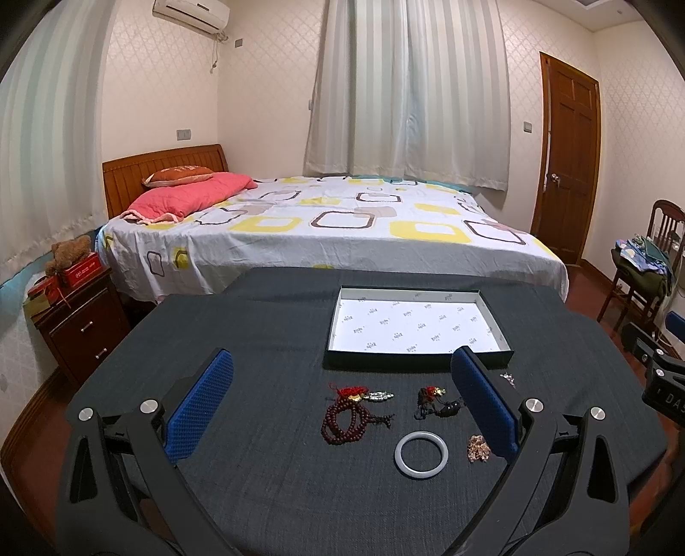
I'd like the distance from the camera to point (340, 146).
190.0 cm
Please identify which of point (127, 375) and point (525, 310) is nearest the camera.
point (127, 375)
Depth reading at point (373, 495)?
22.2 cm
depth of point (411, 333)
48.7 cm
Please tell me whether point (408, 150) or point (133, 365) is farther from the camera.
point (408, 150)
